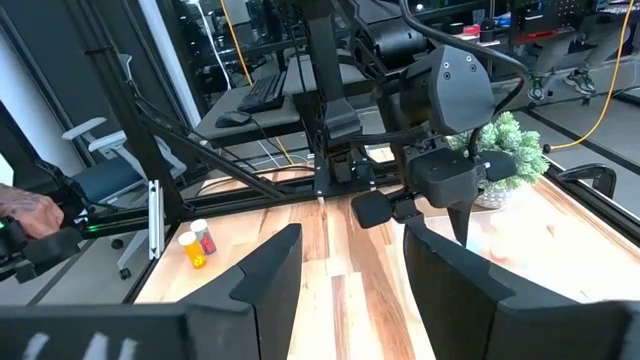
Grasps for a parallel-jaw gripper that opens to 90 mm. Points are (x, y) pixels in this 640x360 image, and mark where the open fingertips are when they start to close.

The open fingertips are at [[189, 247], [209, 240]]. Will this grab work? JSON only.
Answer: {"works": false, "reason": "too_narrow"}

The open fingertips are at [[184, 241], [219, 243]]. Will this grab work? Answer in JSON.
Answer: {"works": true}

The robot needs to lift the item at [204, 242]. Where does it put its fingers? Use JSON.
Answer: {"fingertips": [[178, 251], [219, 236]]}

